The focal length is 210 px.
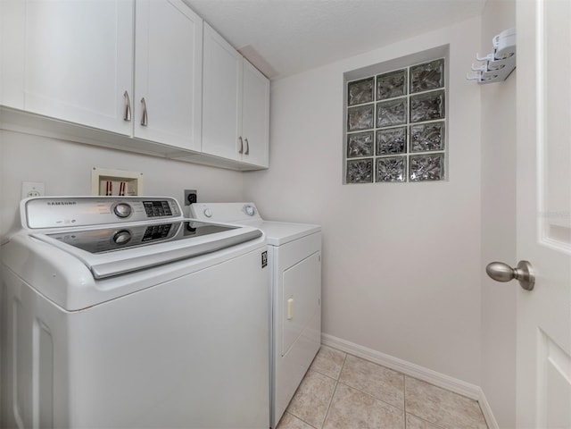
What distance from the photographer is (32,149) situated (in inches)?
37.9

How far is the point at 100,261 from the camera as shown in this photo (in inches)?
19.0

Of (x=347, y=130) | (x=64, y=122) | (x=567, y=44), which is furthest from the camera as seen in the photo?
(x=347, y=130)

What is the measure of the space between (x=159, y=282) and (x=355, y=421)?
1387mm

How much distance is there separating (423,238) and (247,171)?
64.2 inches

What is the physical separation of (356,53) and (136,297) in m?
2.05

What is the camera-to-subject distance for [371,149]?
5.61 ft

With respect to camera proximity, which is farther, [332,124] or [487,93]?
[332,124]

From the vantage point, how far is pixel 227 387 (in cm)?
76

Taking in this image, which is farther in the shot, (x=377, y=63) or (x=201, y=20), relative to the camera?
(x=377, y=63)

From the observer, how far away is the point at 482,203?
131cm

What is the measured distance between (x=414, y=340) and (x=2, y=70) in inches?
96.5

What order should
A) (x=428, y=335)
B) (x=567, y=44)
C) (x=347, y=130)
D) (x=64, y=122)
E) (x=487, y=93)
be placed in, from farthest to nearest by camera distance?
1. (x=347, y=130)
2. (x=428, y=335)
3. (x=487, y=93)
4. (x=64, y=122)
5. (x=567, y=44)

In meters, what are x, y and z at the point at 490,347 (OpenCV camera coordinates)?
(1.15, 0.74, 1.20)

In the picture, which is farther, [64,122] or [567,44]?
[64,122]

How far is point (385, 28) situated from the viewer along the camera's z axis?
4.64 ft

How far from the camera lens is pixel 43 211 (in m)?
0.83

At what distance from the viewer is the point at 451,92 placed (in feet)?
4.58

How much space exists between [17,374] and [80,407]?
1.41 ft

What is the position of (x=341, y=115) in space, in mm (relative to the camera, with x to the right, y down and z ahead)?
(454, -802, 1735)

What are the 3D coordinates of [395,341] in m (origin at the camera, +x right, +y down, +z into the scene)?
(0.81, 0.94, 1.57)

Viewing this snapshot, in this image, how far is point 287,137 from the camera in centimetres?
196

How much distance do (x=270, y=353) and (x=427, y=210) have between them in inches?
52.9
